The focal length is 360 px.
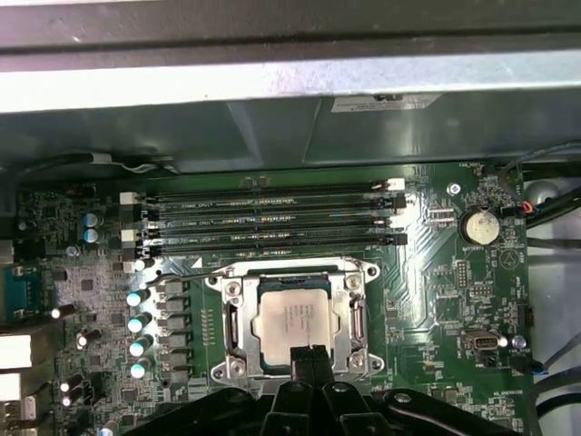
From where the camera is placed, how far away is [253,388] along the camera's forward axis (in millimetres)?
209

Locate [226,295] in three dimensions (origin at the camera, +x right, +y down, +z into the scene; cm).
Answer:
(-3.6, 4.3, 20.8)

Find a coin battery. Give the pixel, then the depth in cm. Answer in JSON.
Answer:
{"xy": [479, 226], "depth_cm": 21.0}

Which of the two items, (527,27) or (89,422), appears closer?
(527,27)

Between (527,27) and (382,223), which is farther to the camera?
(382,223)

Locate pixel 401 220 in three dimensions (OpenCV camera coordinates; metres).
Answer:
(0.062, -0.001, 0.198)

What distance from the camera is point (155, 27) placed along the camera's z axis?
0.063 meters

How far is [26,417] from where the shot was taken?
19.5 centimetres

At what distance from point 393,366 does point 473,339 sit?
4.8cm

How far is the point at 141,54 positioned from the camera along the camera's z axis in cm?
6.4

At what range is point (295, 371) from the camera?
0.135 m

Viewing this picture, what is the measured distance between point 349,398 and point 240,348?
11.8cm

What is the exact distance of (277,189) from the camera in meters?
0.212

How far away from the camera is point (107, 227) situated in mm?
212

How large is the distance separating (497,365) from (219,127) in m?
0.211

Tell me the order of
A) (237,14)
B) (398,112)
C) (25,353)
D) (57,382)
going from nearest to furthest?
(237,14) < (398,112) < (25,353) < (57,382)

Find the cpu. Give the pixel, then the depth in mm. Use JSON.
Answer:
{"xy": [296, 317], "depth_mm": 205}

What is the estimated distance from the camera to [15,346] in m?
0.182

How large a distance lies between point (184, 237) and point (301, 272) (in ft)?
0.235
